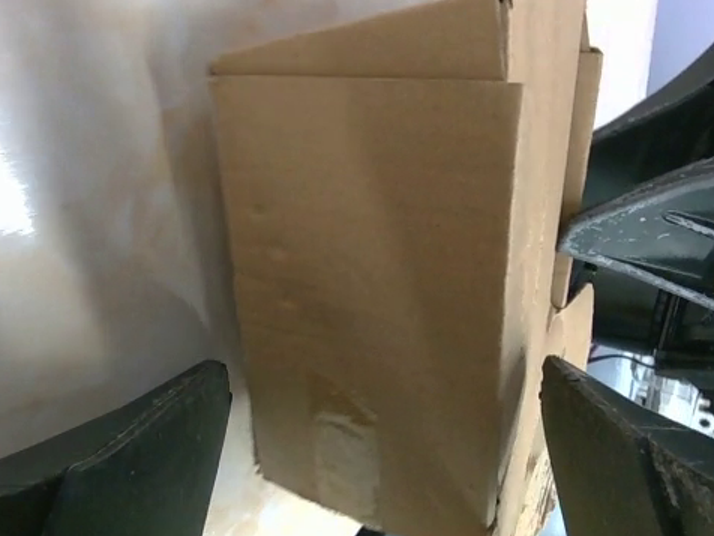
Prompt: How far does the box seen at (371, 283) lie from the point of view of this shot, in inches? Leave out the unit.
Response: 4.6

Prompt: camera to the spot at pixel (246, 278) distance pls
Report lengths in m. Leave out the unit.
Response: 0.137

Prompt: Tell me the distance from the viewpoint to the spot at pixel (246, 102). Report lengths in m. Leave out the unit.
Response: 0.120

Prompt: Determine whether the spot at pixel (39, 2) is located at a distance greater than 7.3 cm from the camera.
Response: yes

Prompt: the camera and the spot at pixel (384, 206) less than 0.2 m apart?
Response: yes

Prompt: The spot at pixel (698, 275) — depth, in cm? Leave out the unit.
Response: 20.7

